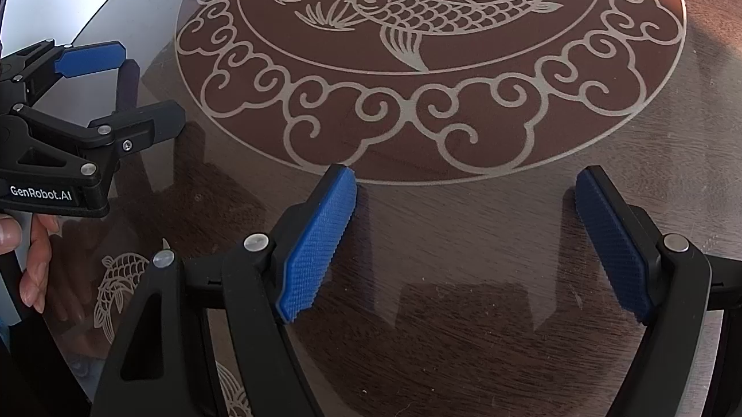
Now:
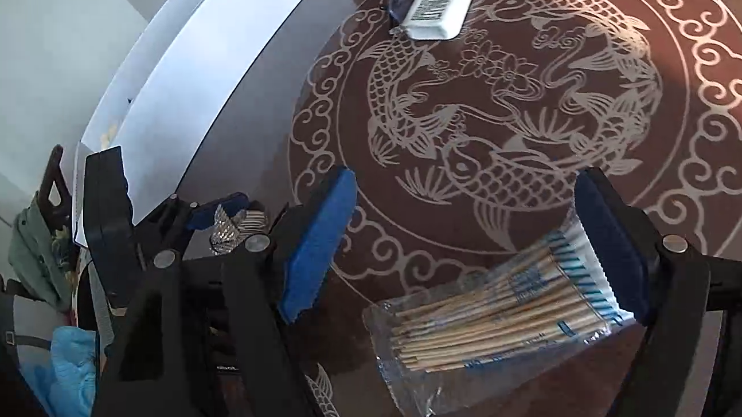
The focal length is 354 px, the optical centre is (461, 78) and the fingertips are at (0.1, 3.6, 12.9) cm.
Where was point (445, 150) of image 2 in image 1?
out of view
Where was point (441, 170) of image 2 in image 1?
[347, 3]
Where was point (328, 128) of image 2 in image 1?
out of view
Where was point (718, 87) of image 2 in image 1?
out of view
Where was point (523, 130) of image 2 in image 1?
out of view
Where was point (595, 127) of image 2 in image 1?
out of view
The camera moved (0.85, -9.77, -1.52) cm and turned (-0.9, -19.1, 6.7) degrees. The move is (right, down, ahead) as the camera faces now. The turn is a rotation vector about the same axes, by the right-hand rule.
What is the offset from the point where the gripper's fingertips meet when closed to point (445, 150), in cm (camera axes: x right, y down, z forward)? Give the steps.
Match in image 1: out of view, so can't triangulate
Estimated depth ≈ 22.1 cm
Right of the camera = (x - centre x) × depth / focal length = (445 - 461) × 22.1 / 354 = -1.0 cm
Down from the camera = (y - centre y) × depth / focal length = (150 - 78) × 22.1 / 354 = 4.5 cm
Offset = (right, down, depth) - fingertips = (-1.0, 4.5, 22.1) - (0.1, 3.6, 12.9) = (-1.1, 0.9, 9.2) cm
Would the fingertips close on that exact spot? no
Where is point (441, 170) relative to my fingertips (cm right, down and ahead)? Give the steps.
Match in image 1: (347, 3)
Lens distortion: small
With the camera's turn undone = (347, 3) rotated by (0.9, 19.1, -6.7) degrees = (461, 8)
Disparity in y = 8 - 170 = -162 px
Pixels from centre = 8 - 78 = -70 px
Depth = (focal length × move down - pixels from centre × move ahead) / disparity = (354 × (-9.77) - (-70) × (-1.52)) / (-162) = (-3458.58 - 106.4) / (-162) = -3564.98 / (-162) = 22.0 cm
Right of the camera = (x - centre x) × depth / focal length = (441 - 461) × 22.0 / 354 = -1.2 cm
Down from the camera = (y - centre y) × depth / focal length = (170 - 78) × 22.0 / 354 = 5.7 cm
Offset = (right, down, depth) - fingertips = (-1.2, 5.7, 22.0) - (0.1, 3.6, 12.9) = (-1.3, 2.1, 9.1) cm
Would the fingertips close on that exact spot? no
